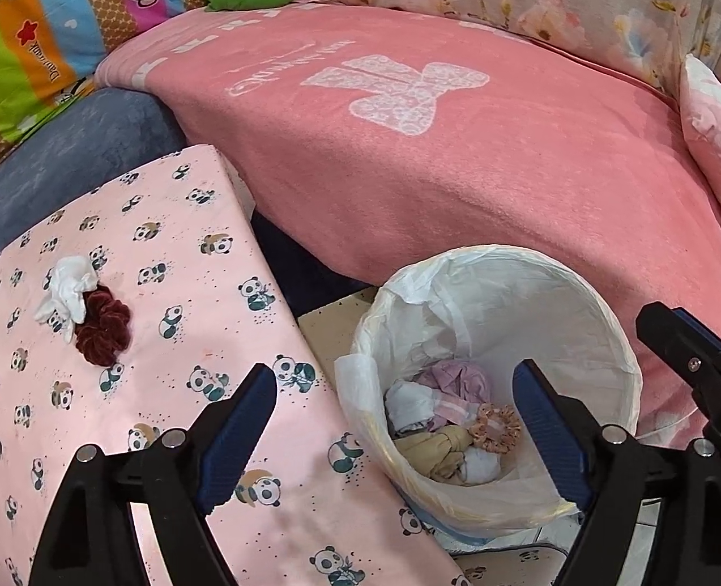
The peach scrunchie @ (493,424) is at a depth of 38.3 cm.
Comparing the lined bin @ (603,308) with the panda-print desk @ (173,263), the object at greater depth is the panda-print desk.
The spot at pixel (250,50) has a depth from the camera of 53.3 cm.
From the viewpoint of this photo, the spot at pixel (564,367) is 32.8 cm away.
